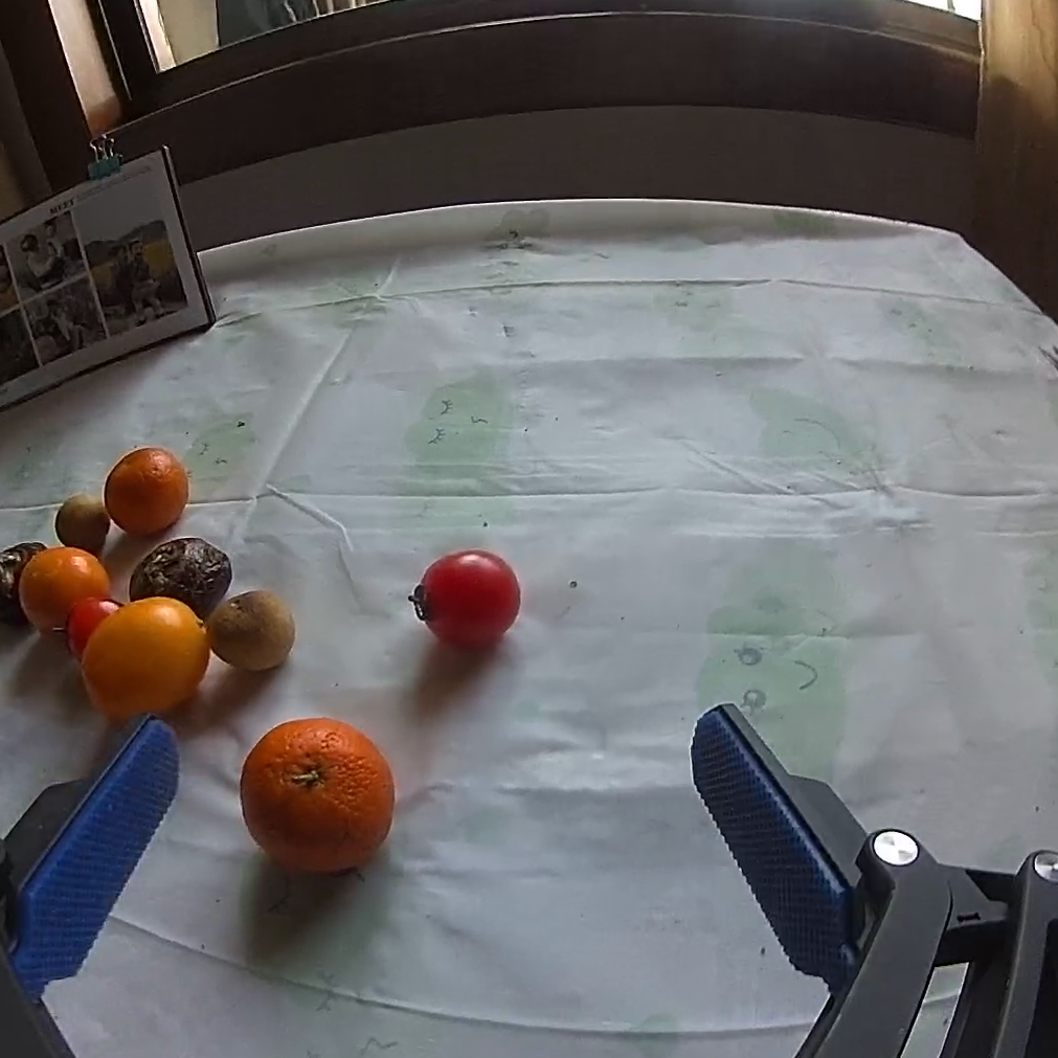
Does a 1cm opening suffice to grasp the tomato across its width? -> no
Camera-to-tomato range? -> 17.8cm
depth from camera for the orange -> 13.4cm
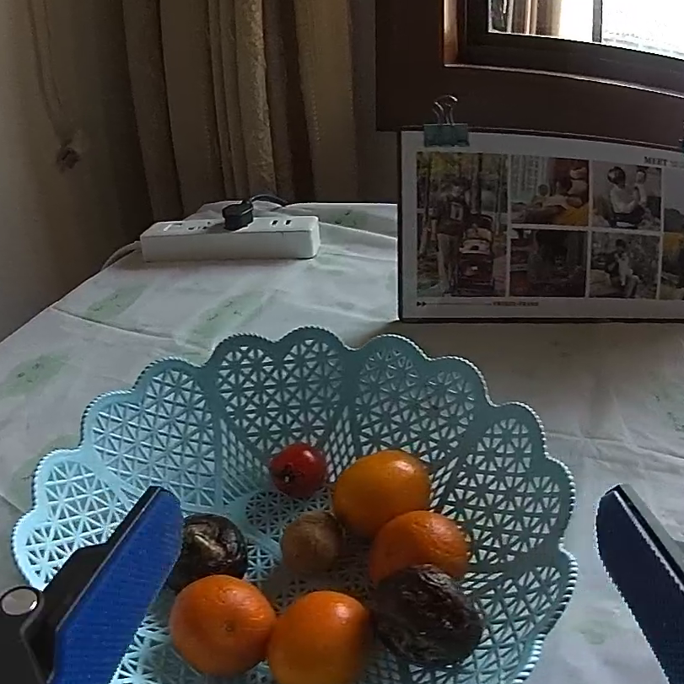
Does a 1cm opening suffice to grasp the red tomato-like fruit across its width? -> no
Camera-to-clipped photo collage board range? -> 36.5cm
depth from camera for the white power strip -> 47.8cm
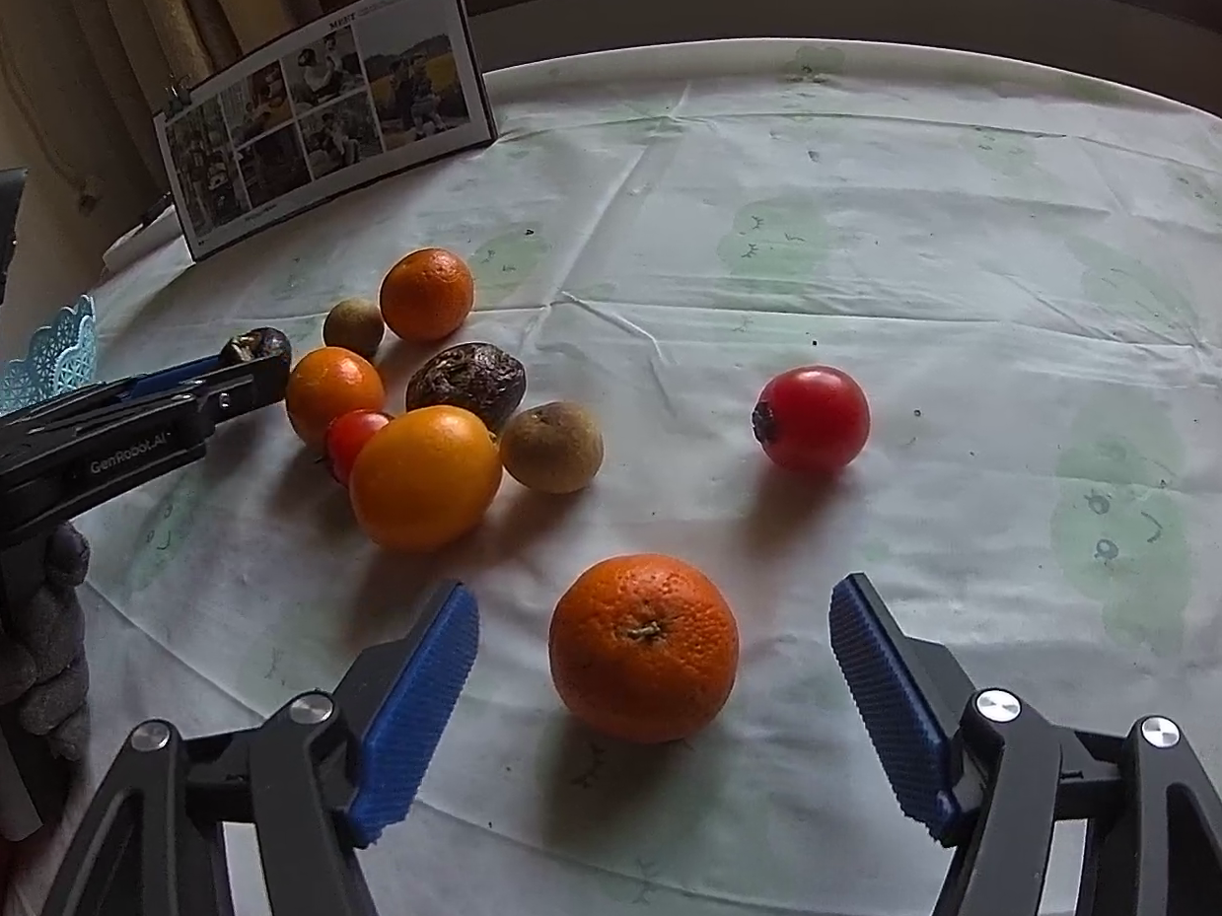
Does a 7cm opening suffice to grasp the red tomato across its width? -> yes
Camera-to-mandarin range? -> 10.3cm
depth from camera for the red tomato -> 14.2cm
